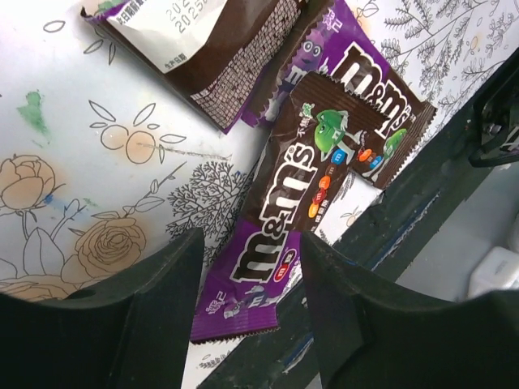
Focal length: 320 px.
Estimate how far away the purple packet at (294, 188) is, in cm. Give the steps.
Physical size: about 13.7 cm
Edge pixels: (214, 340), (345, 92)
Size in the image = sqrt((345 - 214)^2 + (340 - 92)^2) = 280 px
Distance from the camera = focal length * physical size / size in the image = 320 * 13.7 / 280 = 15.7 cm
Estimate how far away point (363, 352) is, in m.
0.06
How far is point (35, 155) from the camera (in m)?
0.10
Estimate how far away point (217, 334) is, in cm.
16.4
